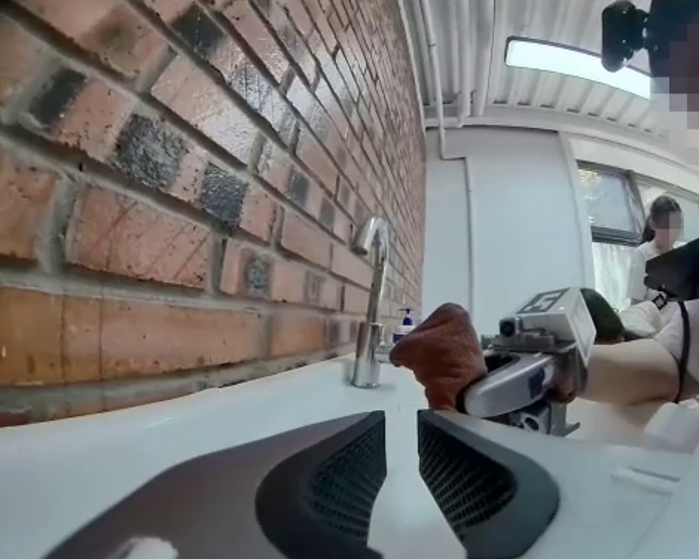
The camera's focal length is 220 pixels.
<question>Need depth of the spot at pixel (x=311, y=263) from the camera. Give it in centimeters. A rough figure will do.</question>
<answer>about 33 centimetres</answer>
<question>Need depth of the spot at pixel (x=545, y=259) from the camera. Give it in centimeters. A rough figure will do.</question>
<answer>about 141 centimetres</answer>
<question>Need depth of the spot at pixel (x=475, y=372) from the camera. Give it in centimeters. A rough figure will do.</question>
<answer>about 14 centimetres</answer>
<question>Need depth of the spot at pixel (x=200, y=251) from the camera. Give it in centimeters. A rough figure will do.</question>
<answer>about 17 centimetres</answer>
<question>Need depth of the spot at pixel (x=504, y=183) from the camera. Give it in centimeters. A rough figure will do.</question>
<answer>about 167 centimetres</answer>
<question>Need depth of the spot at pixel (x=519, y=150) from the camera. Give it in centimeters. A rough figure will do.</question>
<answer>about 168 centimetres</answer>
<question>Give me the depth of the spot at pixel (x=280, y=405). Give it in centimeters. A rough figure will do.</question>
<answer>about 21 centimetres</answer>
